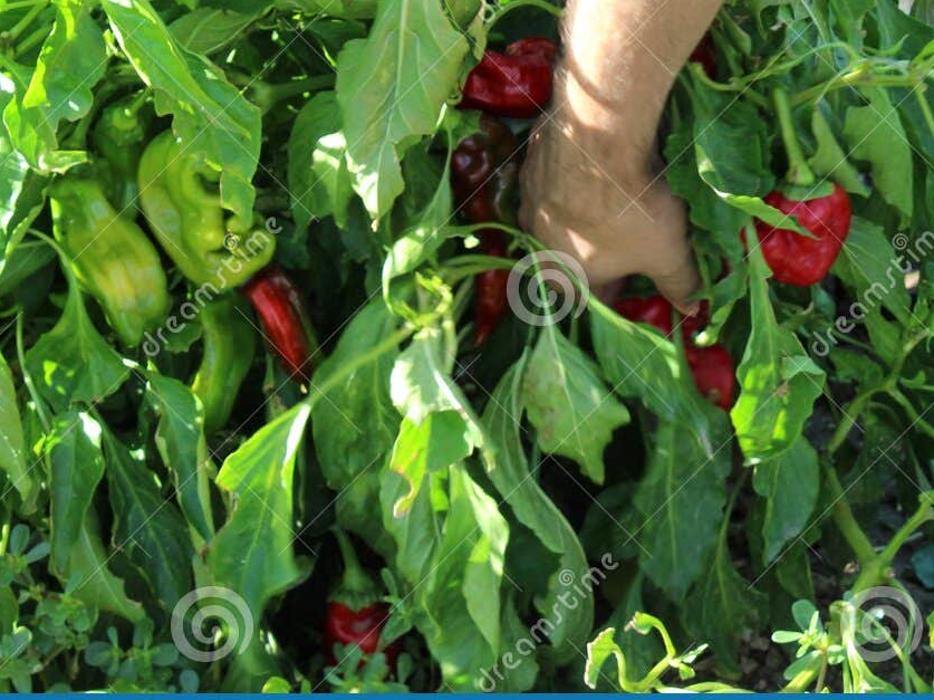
What depth would a depth sensor at the camera report for the large broad leaf at pixel column 398, row 82?
(A) 0.9 m
(B) 0.4 m
(C) 1.2 m
(D) 0.6 m
Answer:
C
What is the depth value of the green pepper at pixel column 111, row 258?
(A) 0.6 m
(B) 0.2 m
(C) 0.3 m
(D) 1.3 m
Answer:
D
